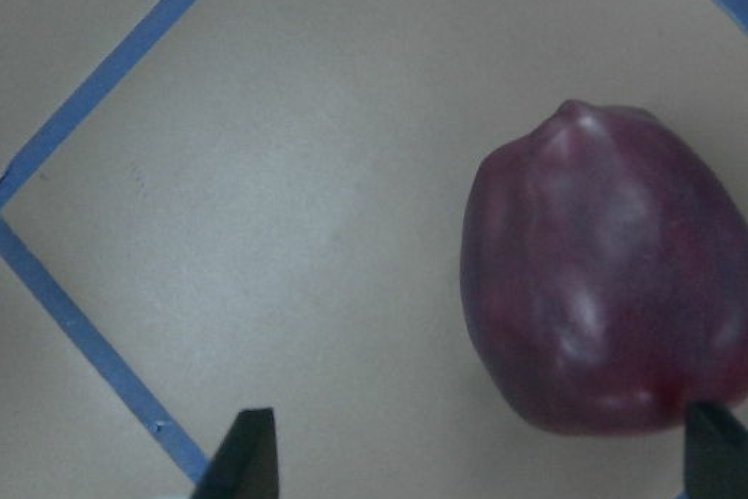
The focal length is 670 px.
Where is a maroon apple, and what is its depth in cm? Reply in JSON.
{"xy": [614, 288], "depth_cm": 17.1}
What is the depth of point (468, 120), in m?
0.227
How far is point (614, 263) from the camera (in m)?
0.172
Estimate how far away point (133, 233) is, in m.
0.242
